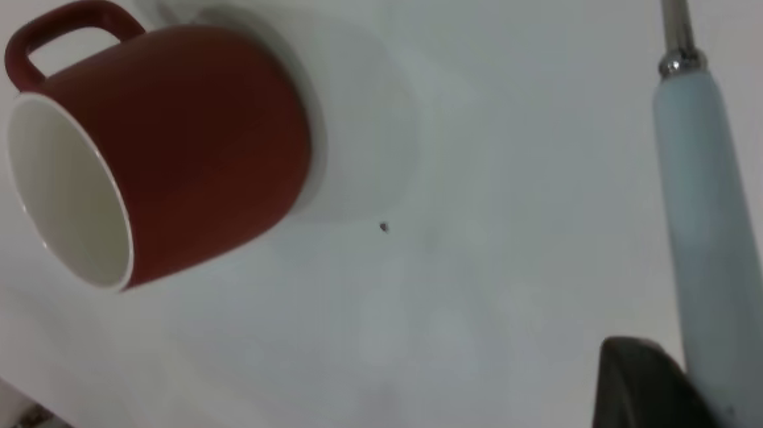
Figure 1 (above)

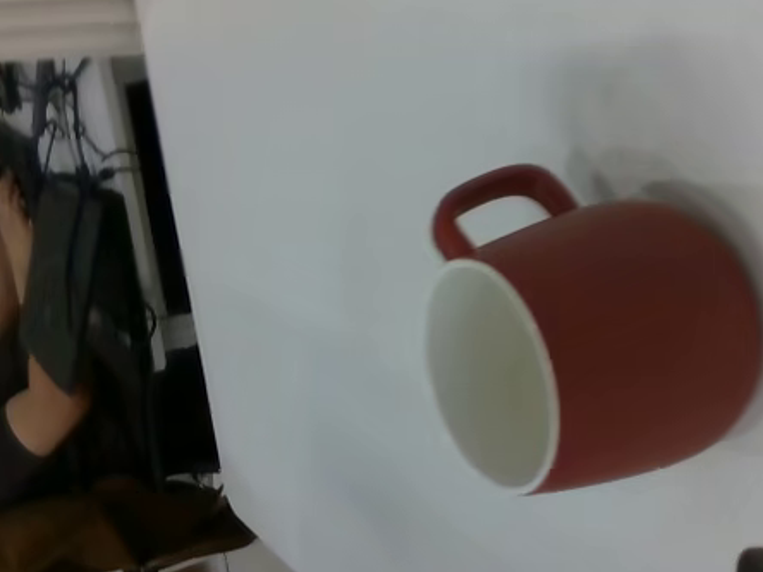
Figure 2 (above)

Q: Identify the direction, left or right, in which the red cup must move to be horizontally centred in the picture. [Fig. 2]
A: Left
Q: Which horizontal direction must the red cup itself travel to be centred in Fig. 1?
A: Right
